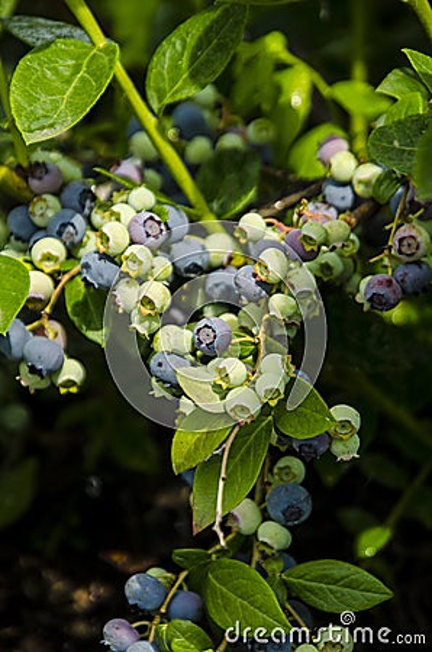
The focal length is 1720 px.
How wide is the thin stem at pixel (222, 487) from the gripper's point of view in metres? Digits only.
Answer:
0.002
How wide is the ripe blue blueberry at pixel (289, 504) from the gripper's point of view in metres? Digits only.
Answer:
0.014
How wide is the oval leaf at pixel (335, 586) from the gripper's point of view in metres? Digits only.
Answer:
0.017
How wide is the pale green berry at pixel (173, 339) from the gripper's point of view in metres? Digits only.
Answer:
0.012
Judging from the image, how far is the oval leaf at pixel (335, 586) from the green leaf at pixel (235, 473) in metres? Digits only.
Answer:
0.049
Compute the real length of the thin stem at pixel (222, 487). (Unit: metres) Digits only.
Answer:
0.037
